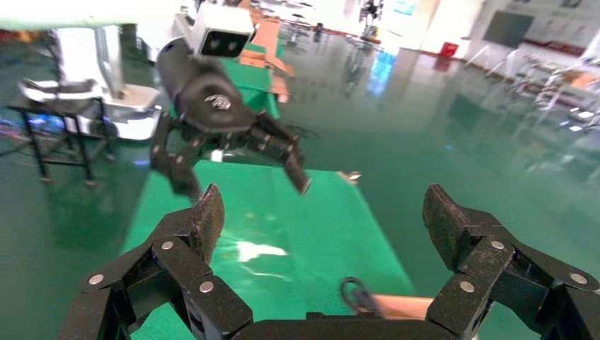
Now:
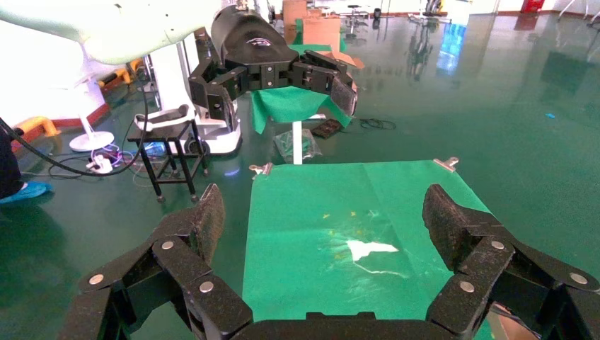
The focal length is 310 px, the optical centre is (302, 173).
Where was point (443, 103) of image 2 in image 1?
[365, 122]
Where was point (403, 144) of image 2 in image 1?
[324, 156]
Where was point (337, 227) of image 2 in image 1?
[229, 227]
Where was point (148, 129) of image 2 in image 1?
[39, 98]
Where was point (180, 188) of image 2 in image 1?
[76, 171]
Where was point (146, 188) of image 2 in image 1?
[29, 167]
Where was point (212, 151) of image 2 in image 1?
[121, 135]
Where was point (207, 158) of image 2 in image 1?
[115, 142]
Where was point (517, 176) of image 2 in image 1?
[417, 196]
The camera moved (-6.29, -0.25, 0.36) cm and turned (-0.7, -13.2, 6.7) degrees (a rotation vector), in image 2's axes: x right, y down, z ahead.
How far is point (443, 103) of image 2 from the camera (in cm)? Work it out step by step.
In image 1: (365, 122)
Lens distortion: small
Without the rotation = (365, 122) rotated by (0.7, 13.2, -6.7) degrees = (437, 102)
Shift in x = 437 - 443 = -6 px, too small to triangulate
Depth by eye: about 304.3 cm
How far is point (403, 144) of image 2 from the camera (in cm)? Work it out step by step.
In image 1: (324, 156)
Lens distortion: small
Without the rotation = (324, 156) rotated by (0.7, 13.2, -6.7) degrees = (396, 144)
Shift in x = 396 - 403 = -7 px, too small to triangulate
Depth by eye: about 240.4 cm
